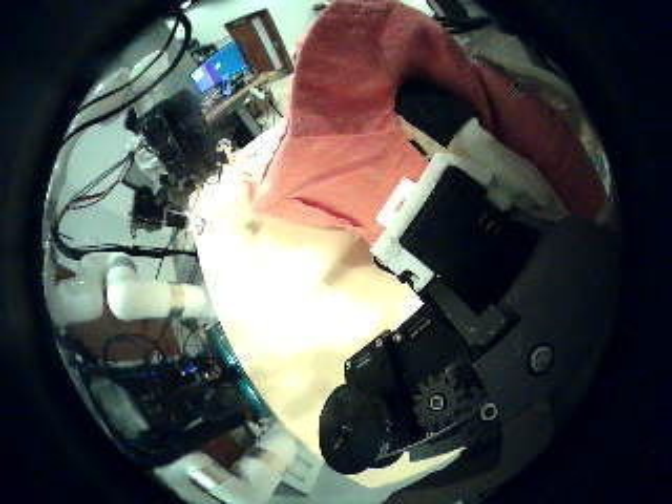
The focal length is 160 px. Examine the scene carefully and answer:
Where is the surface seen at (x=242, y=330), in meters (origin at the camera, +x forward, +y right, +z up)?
(0.320, -0.212, -0.199)

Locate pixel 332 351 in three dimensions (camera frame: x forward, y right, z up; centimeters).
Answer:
(27.1, 0.3, -20.1)

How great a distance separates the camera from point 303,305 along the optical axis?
1.007 ft

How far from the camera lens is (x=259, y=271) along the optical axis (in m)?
0.348

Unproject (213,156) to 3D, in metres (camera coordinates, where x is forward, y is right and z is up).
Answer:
(0.194, -0.192, 0.149)

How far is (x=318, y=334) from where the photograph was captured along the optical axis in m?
0.285

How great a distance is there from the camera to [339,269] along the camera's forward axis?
0.310 metres

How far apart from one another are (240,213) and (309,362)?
0.419 meters

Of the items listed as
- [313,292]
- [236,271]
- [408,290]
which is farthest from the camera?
[236,271]

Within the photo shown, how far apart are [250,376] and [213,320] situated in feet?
0.697

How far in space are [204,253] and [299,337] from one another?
387mm

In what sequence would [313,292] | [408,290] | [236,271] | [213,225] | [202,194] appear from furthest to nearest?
[202,194], [213,225], [236,271], [313,292], [408,290]

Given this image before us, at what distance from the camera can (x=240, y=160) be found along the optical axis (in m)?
0.485

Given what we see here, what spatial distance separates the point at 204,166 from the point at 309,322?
0.336 metres

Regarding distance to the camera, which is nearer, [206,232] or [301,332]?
[301,332]

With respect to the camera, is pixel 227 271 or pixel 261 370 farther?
pixel 227 271

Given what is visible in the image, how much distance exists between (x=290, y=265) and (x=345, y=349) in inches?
8.03

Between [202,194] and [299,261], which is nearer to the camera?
[299,261]

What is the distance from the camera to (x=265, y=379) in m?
0.278

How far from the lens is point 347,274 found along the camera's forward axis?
11.99 inches

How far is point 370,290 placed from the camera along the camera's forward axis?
287 mm

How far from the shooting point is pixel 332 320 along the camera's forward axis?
0.287 metres

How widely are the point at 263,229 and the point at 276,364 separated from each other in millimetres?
316
